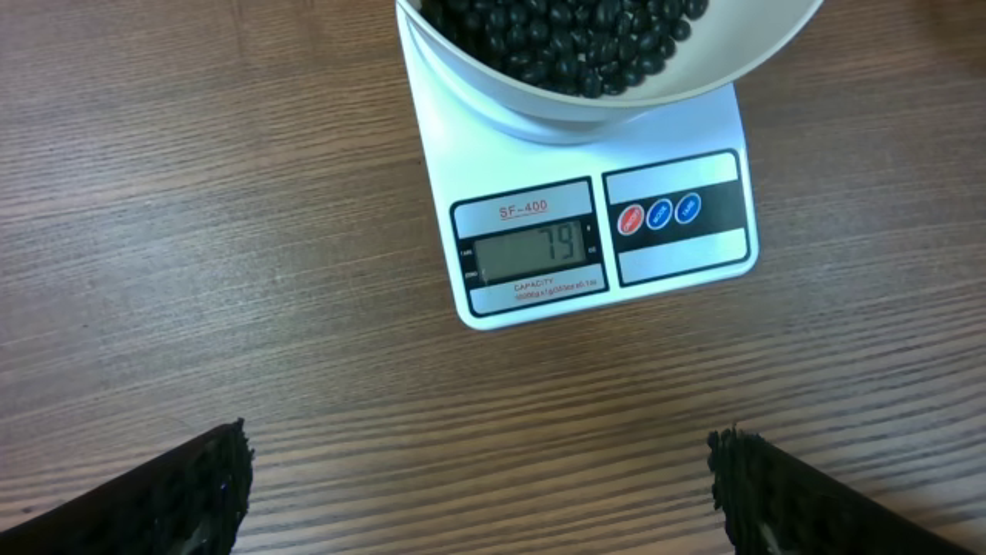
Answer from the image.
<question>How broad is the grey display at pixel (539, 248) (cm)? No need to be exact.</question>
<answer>2 centimeters.</answer>
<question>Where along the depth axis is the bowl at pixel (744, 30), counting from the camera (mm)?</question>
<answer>187 millimeters.</answer>
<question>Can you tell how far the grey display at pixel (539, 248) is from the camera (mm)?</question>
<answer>236 millimeters.</answer>
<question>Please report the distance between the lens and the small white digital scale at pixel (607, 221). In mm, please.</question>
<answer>238 millimeters.</answer>
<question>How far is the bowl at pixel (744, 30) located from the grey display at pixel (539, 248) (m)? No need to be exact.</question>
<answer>0.12 meters.</answer>
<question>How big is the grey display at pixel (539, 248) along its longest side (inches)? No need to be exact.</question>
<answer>2 inches.</answer>
